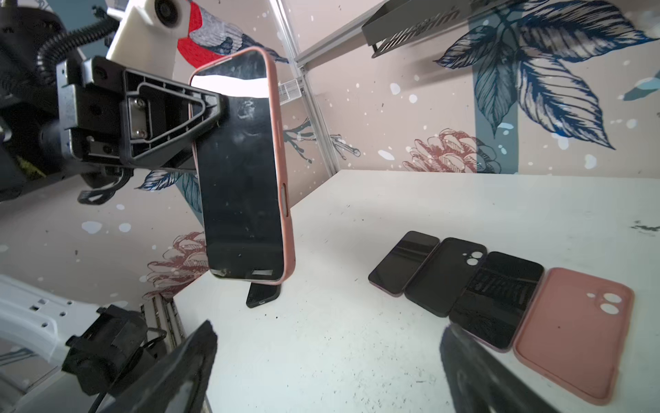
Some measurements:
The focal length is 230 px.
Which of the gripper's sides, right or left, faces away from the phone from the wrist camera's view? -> Left.
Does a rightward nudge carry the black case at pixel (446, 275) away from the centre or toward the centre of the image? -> Away from the centre.
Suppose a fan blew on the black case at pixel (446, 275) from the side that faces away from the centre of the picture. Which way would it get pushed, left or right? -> Left.
